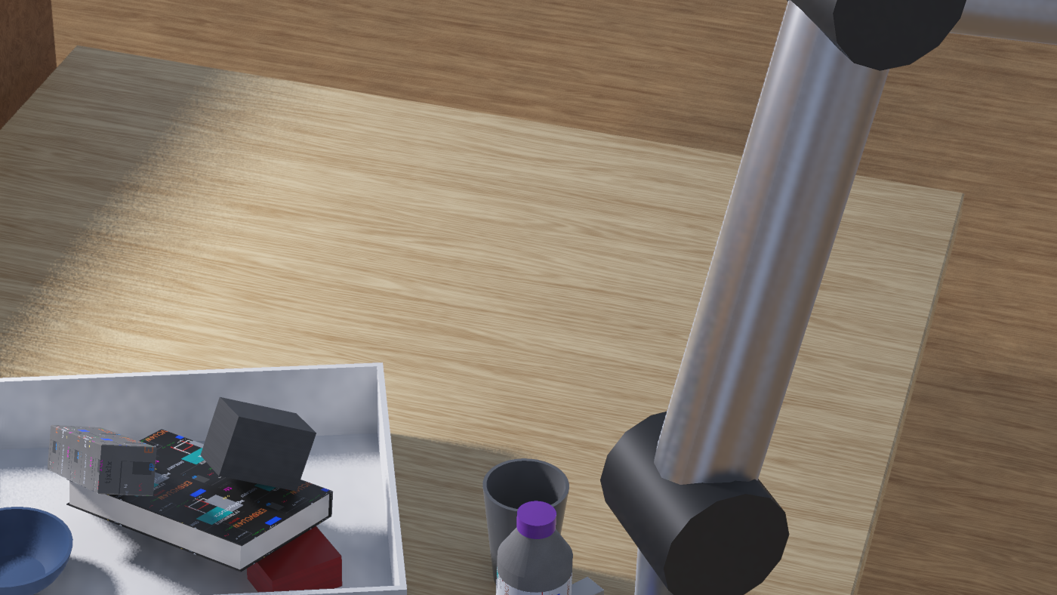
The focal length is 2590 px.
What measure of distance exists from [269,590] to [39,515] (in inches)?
8.12

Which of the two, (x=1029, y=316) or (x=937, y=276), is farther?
(x=1029, y=316)

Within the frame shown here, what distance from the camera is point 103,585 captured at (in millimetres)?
2092

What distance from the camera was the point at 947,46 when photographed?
4198mm

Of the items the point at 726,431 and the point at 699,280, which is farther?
the point at 699,280

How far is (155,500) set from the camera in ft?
6.82

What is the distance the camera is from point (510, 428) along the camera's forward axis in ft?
7.50

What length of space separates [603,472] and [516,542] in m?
0.10

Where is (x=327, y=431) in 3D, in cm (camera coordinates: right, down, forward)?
(-17.6, 11.7, 226.4)

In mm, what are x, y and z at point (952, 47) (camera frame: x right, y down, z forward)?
(686, -405, 4196)

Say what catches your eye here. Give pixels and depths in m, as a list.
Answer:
- book (209, 507): 2.076 m

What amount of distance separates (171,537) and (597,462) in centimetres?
39.4

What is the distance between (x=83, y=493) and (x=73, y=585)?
0.07 meters

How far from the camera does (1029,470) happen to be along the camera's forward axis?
10.732ft

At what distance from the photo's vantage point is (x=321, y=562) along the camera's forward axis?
207.5cm

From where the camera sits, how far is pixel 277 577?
2.06 meters

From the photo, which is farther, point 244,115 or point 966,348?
point 966,348

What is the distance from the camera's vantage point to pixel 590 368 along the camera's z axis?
2365mm
